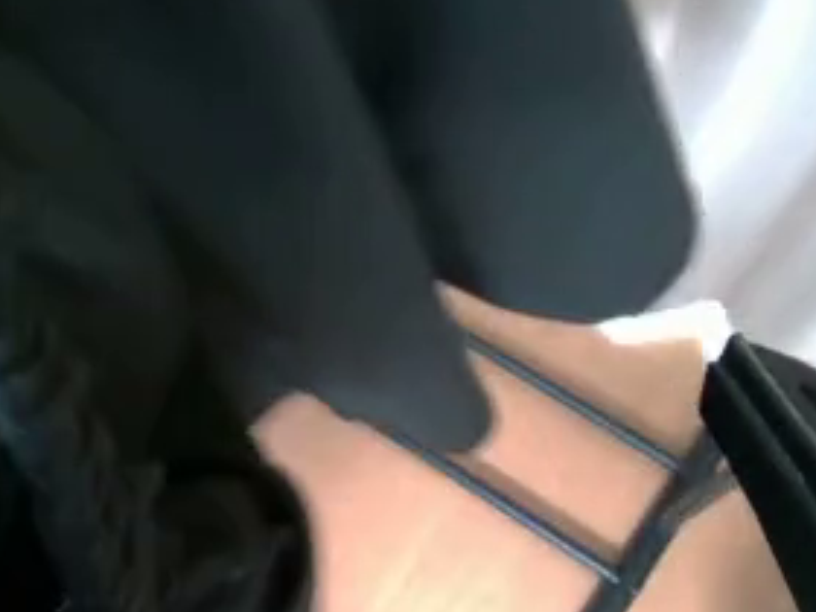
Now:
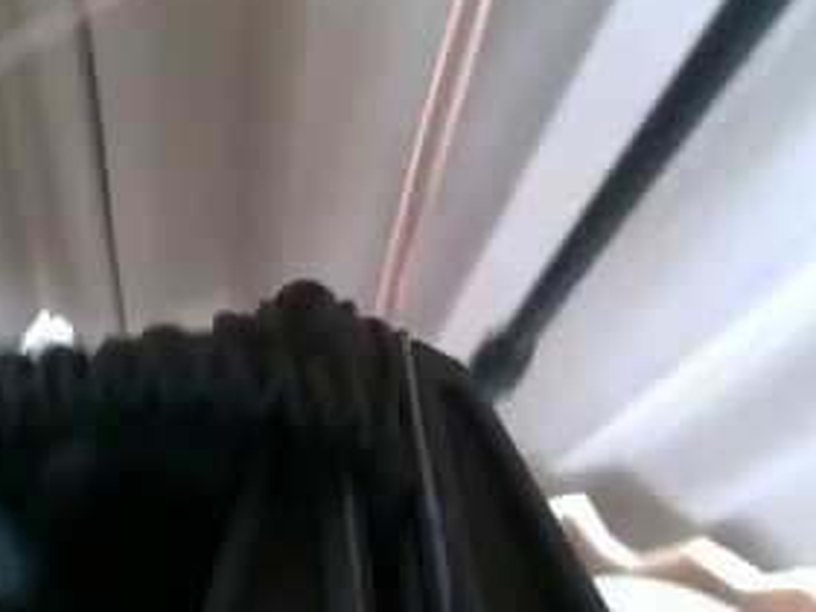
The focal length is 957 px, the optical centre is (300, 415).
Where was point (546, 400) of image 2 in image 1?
out of view
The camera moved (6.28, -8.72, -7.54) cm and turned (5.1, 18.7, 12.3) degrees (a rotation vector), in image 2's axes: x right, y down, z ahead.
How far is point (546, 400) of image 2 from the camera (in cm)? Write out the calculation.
Same point in image 1: out of view, so can't triangulate
Estimated depth ≈ 110.5 cm
